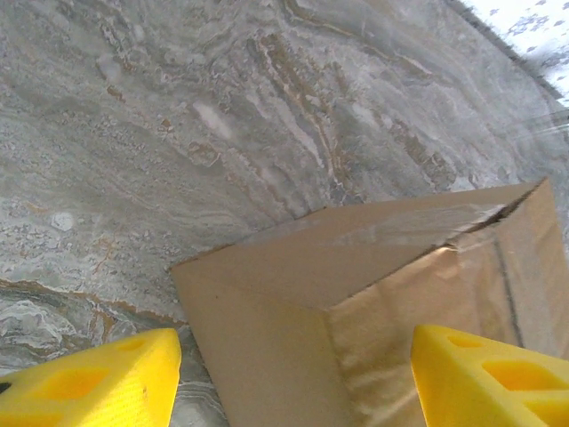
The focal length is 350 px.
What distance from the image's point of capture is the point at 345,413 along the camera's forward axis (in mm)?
91

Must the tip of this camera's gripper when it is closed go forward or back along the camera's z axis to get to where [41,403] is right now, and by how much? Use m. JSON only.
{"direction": "back", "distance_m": 0.035}

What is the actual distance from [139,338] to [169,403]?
20 millimetres

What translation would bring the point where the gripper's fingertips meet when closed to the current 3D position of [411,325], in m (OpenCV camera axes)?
(0.034, -0.003, 0.006)

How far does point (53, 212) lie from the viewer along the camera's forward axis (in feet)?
0.623

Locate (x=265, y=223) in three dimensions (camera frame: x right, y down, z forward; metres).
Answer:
(-0.018, 0.007, 0.265)

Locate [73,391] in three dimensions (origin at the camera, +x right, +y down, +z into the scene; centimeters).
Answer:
(-4.4, 3.6, 7.0)

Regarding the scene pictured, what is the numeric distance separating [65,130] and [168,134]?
0.058 m

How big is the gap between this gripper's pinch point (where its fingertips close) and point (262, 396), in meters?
0.069

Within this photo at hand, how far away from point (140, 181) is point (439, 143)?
332 millimetres

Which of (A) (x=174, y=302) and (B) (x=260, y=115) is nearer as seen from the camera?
(A) (x=174, y=302)

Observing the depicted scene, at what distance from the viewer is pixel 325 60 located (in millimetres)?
312

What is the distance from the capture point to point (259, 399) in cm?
15.2

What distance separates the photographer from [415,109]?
1.254 ft

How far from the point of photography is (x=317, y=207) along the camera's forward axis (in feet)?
0.965

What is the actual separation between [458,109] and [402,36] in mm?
120

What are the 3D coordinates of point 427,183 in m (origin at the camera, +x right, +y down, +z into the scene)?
(0.152, -0.033, 0.384)

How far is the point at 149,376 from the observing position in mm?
75

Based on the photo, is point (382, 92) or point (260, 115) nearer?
point (260, 115)

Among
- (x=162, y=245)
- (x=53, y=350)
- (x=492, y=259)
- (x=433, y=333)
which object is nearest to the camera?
(x=433, y=333)

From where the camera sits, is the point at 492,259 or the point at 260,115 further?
the point at 260,115

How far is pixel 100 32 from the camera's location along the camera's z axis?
210 millimetres

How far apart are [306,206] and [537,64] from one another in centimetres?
54.4

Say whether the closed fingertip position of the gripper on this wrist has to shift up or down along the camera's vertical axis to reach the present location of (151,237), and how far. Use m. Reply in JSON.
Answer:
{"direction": "up", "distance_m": 0.020}

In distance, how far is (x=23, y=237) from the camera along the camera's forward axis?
182mm

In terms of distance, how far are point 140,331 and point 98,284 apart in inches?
1.49

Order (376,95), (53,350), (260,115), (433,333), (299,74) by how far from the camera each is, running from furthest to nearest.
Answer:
(376,95) > (299,74) > (260,115) > (53,350) > (433,333)
